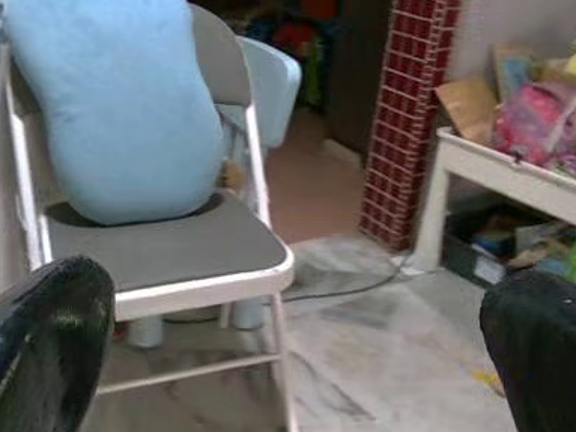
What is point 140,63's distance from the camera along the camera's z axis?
1.00 meters

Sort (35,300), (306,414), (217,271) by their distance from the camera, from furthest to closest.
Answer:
(306,414) > (217,271) > (35,300)

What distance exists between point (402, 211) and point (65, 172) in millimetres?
1066

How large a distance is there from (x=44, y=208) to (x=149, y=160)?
8.34 inches

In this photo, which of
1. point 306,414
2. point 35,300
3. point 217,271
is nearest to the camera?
point 35,300

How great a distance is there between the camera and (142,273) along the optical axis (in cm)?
89.0

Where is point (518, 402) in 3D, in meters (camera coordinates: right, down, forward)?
(0.035, 0.028, 0.093)

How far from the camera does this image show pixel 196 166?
3.467 ft

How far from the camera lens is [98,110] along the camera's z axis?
977mm

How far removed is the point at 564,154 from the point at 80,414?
151.5cm

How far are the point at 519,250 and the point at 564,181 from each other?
0.28 m

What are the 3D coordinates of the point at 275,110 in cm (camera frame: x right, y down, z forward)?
(-2.7, -21.7, 128.0)

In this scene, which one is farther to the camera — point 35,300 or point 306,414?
point 306,414

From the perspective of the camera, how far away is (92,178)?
982mm

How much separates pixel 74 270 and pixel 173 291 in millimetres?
793

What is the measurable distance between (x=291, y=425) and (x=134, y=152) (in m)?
0.57

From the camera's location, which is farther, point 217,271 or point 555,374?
point 217,271

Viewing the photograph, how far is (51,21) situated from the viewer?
0.95 m

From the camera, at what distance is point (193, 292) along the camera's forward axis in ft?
2.89

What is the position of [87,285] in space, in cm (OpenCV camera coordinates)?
(-3.1, 1.0, 9.0)

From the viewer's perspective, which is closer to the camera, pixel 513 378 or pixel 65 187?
pixel 513 378

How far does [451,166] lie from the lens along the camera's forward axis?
1638 millimetres

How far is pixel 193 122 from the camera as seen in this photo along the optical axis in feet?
3.43
